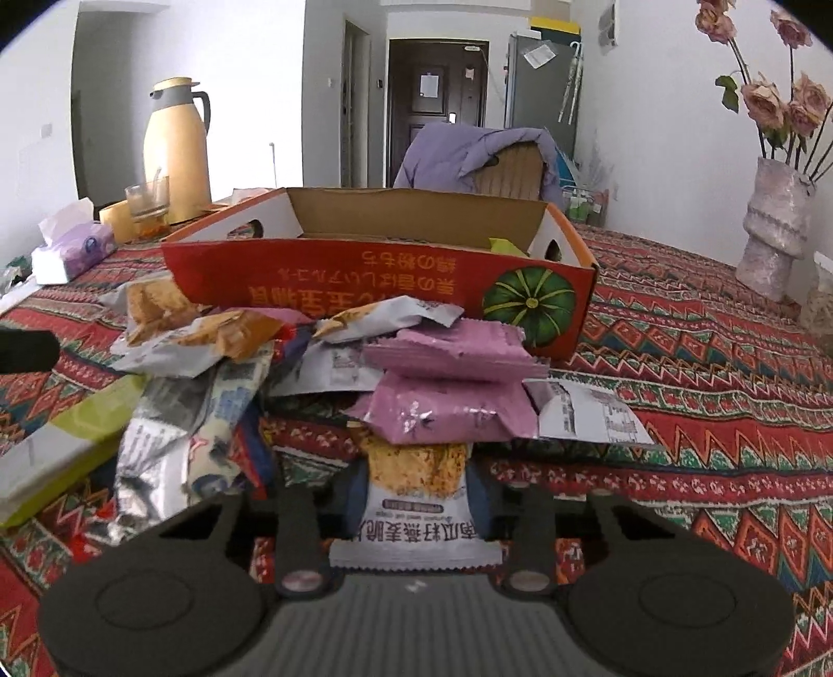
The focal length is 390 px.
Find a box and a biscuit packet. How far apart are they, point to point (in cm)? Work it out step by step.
Box: at (325, 252), depth ≈ 23.7 cm
Biscuit packet: at (380, 318), depth ≈ 19.5 cm
Difference across the image ≈ 6.5 cm
Depth difference = 23.7 − 19.5 = 4.2 cm
Straight-line distance = √(difference across the image² + depth difference²) = √(6.5² + 4.2²) = 7.7 cm
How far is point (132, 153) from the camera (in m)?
2.417
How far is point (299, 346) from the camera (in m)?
0.202
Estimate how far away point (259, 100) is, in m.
2.166
